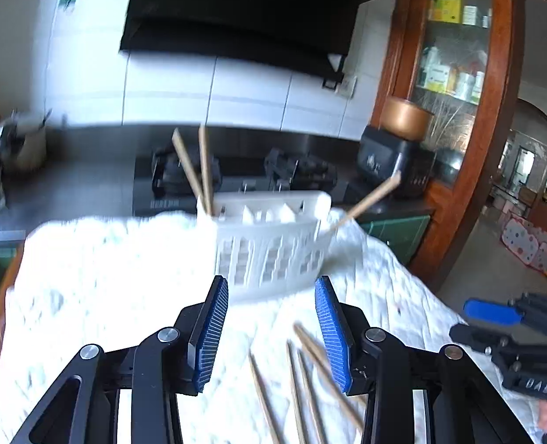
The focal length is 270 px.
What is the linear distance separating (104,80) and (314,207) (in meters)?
0.867

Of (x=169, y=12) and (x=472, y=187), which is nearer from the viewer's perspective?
(x=169, y=12)

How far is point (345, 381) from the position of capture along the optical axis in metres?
0.070

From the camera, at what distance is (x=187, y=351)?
0.074 metres

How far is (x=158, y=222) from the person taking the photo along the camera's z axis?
1.673 ft

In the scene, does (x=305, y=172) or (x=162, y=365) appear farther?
(x=305, y=172)

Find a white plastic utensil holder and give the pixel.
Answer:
(275, 238)

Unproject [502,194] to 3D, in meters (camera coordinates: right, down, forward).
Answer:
(4.888, -0.538, 4.212)

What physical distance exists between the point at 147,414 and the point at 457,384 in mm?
81

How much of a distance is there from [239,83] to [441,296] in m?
2.014

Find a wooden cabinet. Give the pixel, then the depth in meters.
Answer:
[457, 63], 0.861 meters

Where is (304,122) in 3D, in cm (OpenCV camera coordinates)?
(14.0, -45.1, 116.2)

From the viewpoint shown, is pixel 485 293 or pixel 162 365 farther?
pixel 485 293

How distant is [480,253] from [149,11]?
3632 millimetres

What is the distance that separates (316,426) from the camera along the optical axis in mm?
225

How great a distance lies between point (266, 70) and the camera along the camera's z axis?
0.967m

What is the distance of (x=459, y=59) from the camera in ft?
2.757

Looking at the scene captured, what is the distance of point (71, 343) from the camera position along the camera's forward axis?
23.9cm

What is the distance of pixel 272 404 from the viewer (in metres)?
0.247
